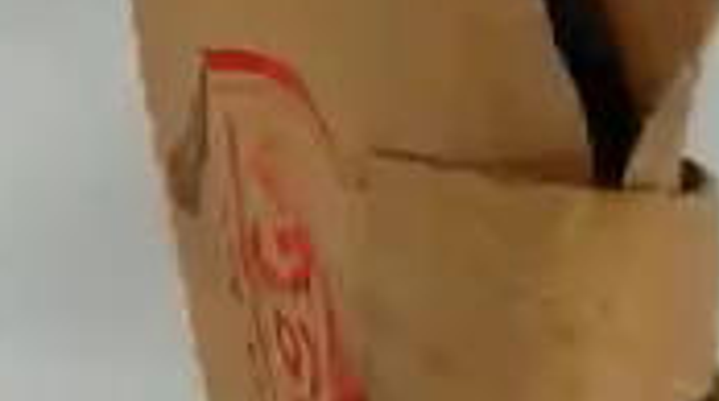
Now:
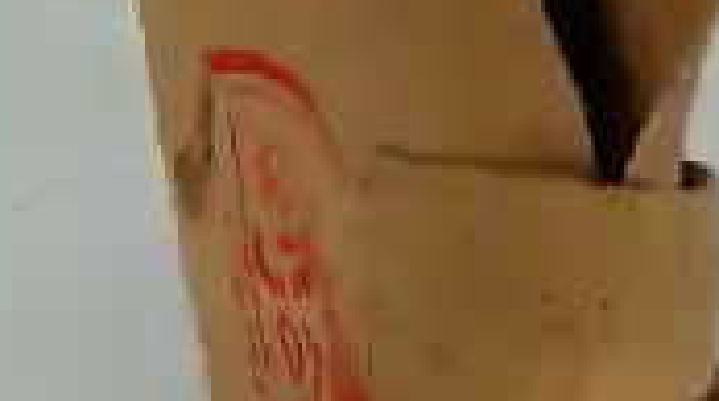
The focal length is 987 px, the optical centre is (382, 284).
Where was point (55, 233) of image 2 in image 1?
out of view
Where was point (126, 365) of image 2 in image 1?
out of view
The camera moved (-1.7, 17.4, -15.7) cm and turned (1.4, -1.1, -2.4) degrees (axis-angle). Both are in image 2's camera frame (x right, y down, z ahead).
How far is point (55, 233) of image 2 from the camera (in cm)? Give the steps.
Match in image 1: out of view, so can't triangulate
Depth ≈ 78.9 cm
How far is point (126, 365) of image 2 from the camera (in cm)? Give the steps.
Match in image 1: out of view, so can't triangulate
Depth ≈ 81.7 cm
